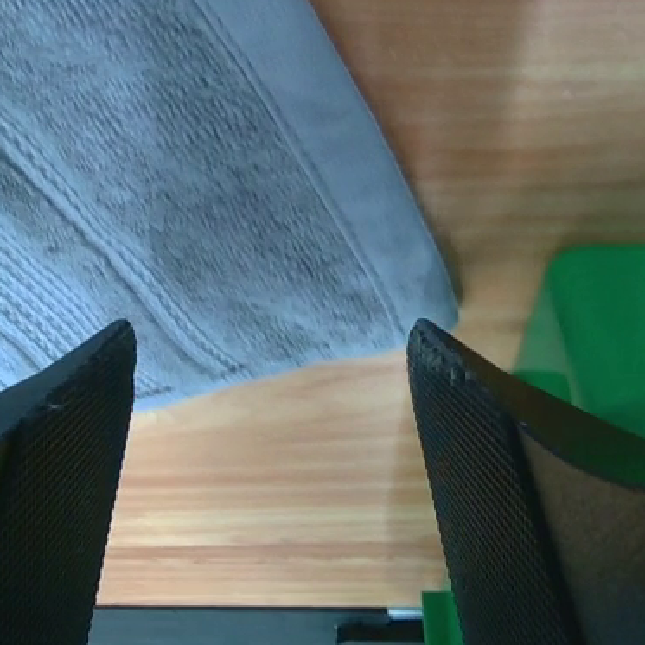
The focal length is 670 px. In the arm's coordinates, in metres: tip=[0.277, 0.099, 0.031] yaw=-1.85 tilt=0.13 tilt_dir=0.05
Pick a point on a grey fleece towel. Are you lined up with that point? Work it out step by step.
Grey fleece towel: at (45, 99)
Spot straight below the gripper: (276, 278)
Gap right in the image ~ -0.044 m
Gap up in the image ~ 0.049 m
Image right, in the arm's axes = (cos(yaw), sin(yaw)) = (cos(-1.85), sin(-1.85)) = (-0.276, -0.961)
Image up, in the arm's axes = (-sin(yaw), cos(yaw)) = (0.961, -0.276)
Move = gap right * image right + gap up * image up = -0.044 * (-0.276, -0.961) + 0.049 * (0.961, -0.276) = (0.059, 0.029) m
Goal = tip + move = (0.277, 0.099) + (0.059, 0.029) = (0.336, 0.128) m
Distance to move = sqrt(0.059**2 + 0.029**2) = 0.066 m
Lined up (within 0.02 m)? 0.066 >= 0.02, so no
